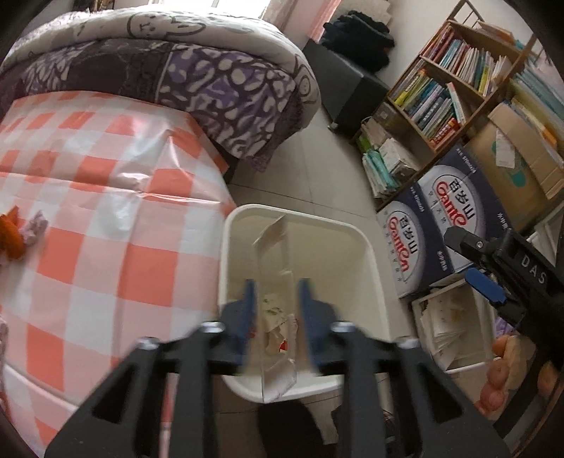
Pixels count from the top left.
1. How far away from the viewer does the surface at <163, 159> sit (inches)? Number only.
10.0
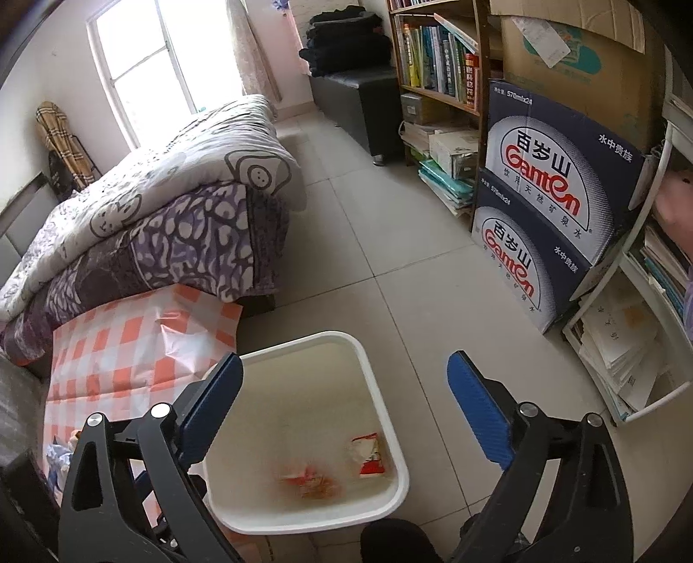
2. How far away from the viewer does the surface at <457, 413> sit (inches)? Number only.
18.1
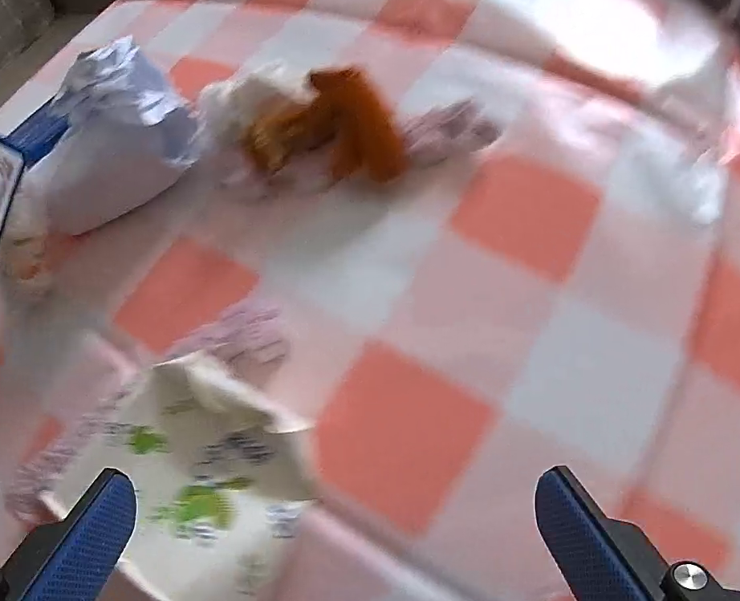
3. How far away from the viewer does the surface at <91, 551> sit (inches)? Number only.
3.0
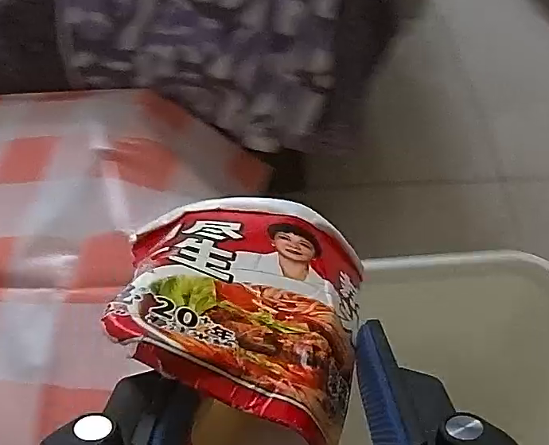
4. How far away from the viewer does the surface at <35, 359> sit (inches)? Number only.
11.1
